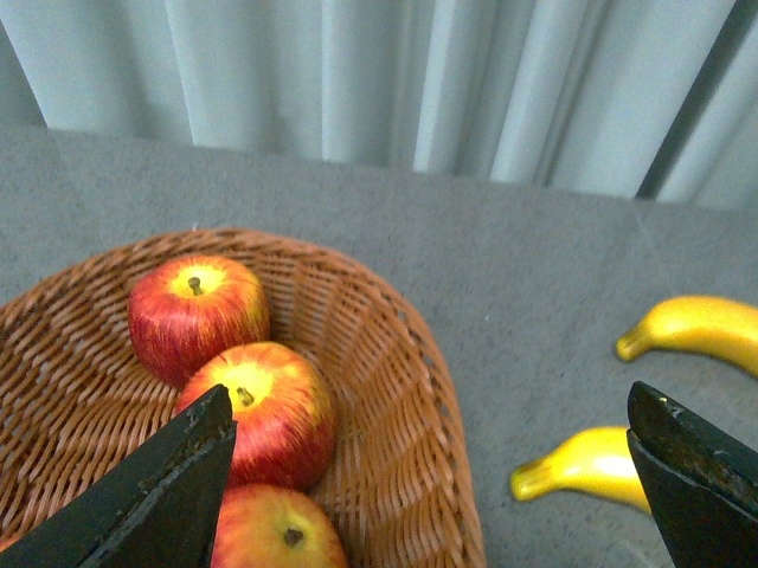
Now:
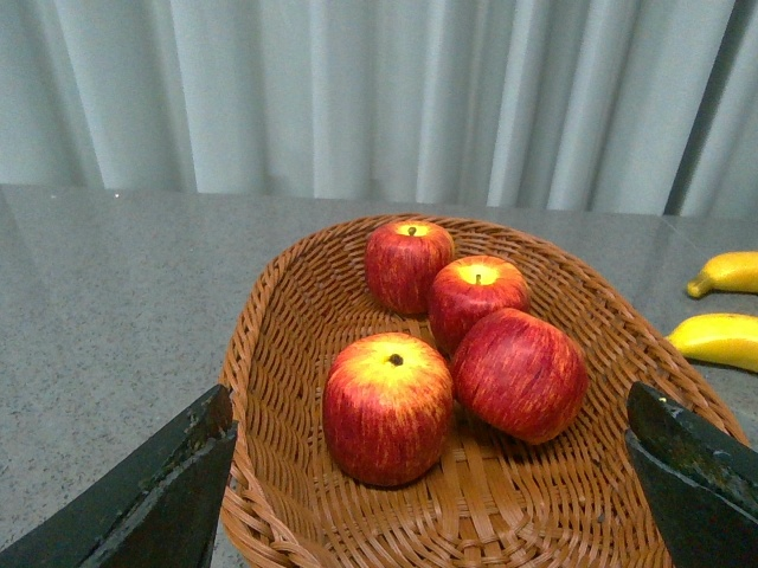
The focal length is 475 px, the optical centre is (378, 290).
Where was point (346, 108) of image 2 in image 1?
[218, 29]
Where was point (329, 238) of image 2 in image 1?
[93, 274]
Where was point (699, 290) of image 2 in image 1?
[631, 351]
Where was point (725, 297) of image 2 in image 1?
[666, 359]
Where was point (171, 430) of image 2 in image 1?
on the gripper
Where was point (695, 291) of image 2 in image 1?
[626, 353]
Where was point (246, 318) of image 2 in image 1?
out of view
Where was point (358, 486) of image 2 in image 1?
out of view
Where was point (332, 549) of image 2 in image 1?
out of view
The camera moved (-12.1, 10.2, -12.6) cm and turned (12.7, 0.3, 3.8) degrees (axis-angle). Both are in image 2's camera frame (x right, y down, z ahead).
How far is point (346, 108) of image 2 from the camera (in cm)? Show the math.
In image 1: (218, 29)
Lens distortion: small
With the camera's turn undone = (218, 29) rotated by (-12.7, -0.3, -3.8) degrees = (217, 163)
Disparity in x = 217 - 346 = -129 px
Pixels from centre = 217 - 378 = -161 px
Depth = (focal length · move right - pixels from centre · move ahead) / disparity = (475 · (-12.1) - (-161) · (-12.6)) / (-129) = (-5747.5 - 2028.6) / (-129) = -7776.1 / (-129) = 60.3 cm
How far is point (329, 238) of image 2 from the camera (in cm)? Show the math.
In image 1: (93, 274)
Lens distortion: small
With the camera's turn undone = (93, 274) rotated by (-12.7, -0.3, -3.8) degrees = (86, 400)
Disparity in x = 86 - 329 = -243 px
Pixels from centre = 86 - 378 = -292 px
Depth = (focal length · move right - pixels from centre · move ahead) / disparity = (475 · (-12.1) - (-292) · (-12.6)) / (-243) = (-5747.5 - 3679.2) / (-243) = -9426.7 / (-243) = 38.8 cm
